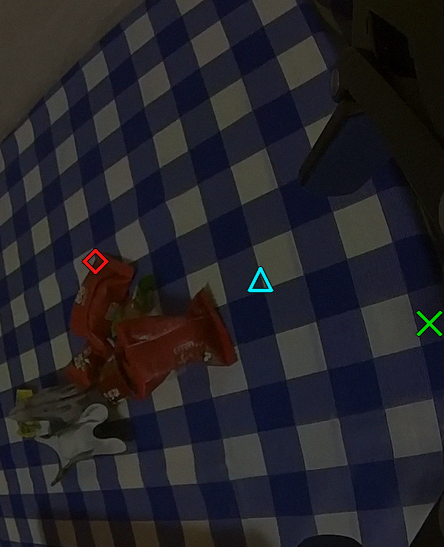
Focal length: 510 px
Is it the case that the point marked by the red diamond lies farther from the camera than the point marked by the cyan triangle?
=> yep
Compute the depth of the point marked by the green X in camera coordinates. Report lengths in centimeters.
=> approx. 25.1 cm
